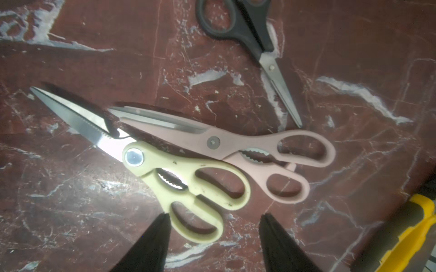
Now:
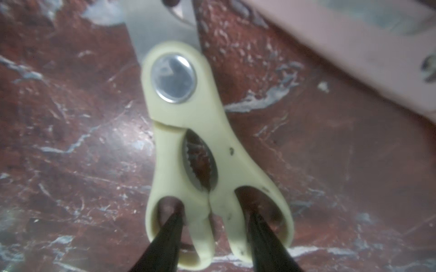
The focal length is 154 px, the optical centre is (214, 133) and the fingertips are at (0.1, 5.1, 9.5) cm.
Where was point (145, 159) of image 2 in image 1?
[96, 195]
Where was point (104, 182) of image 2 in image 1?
[68, 213]
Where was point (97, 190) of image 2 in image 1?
[63, 220]
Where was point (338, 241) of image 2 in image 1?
[223, 236]
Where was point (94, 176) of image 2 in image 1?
[62, 210]
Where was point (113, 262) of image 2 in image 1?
out of view
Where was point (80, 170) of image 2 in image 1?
[53, 206]
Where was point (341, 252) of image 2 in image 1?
[228, 243]
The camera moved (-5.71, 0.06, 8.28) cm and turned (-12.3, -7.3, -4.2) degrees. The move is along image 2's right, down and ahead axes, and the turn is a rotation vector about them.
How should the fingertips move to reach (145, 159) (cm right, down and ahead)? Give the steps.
In image 1: (96, 195)
Lens distortion: small, but non-square pixels can throw off triangulation
Estimated depth ≈ 8.0 cm
Right of the camera = (x - centre x) × depth / focal length = (145 - 214) × 8.0 / 154 = -3.6 cm
Down from the camera = (y - centre y) × depth / focal length = (159 - 133) × 8.0 / 154 = 1.4 cm
From the fingertips = (right, down, depth) - fingertips = (-3.6, 1.4, 8.0) - (0.1, 5.1, 9.5) = (-3.7, -3.7, -1.5) cm
Between the fingers? no
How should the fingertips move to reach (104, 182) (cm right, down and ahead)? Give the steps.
In image 1: (68, 213)
Lens distortion: small, but non-square pixels can throw off triangulation
Estimated depth ≈ 8.7 cm
Right of the camera ≈ -6.2 cm
Down from the camera ≈ 2.6 cm
From the fingertips = (right, down, depth) - fingertips = (-6.2, 2.6, 8.7) - (0.1, 5.1, 9.5) = (-6.3, -2.5, -0.8) cm
Between the fingers? no
